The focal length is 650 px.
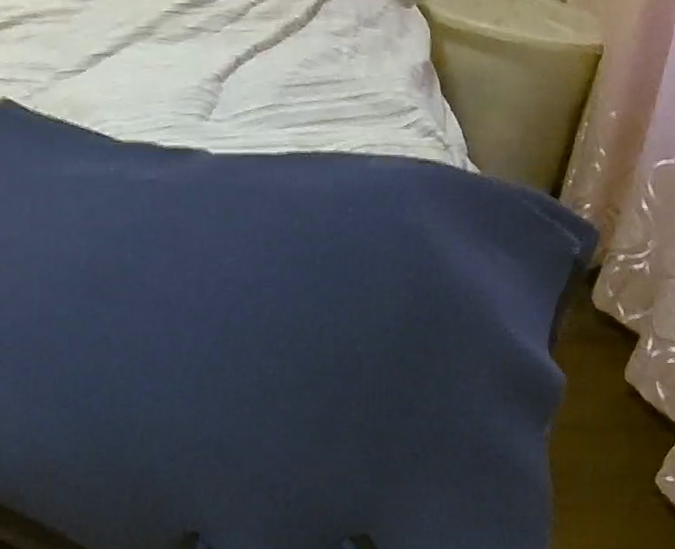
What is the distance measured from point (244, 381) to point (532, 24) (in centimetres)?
132.0

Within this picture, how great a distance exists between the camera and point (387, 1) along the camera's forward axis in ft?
3.26

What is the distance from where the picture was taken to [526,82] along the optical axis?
130.5 centimetres

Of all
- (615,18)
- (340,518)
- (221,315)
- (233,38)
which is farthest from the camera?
(615,18)

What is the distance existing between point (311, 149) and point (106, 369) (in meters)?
0.43

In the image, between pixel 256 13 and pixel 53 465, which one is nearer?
pixel 53 465

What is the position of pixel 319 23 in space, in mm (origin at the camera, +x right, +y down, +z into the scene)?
(-19, -351, 863)

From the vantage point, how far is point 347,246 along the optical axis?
0.26 metres

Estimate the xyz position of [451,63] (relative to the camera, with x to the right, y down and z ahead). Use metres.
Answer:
(0.238, -0.440, 1.293)

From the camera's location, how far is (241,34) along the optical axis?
802mm

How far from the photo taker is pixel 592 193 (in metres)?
1.32

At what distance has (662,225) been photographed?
43.78 inches

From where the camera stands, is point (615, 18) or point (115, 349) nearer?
point (115, 349)

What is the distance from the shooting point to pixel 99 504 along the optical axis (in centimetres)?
17.9

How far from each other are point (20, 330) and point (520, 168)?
136.7cm

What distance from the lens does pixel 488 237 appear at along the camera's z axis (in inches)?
11.62

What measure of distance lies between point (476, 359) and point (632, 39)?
111.5cm
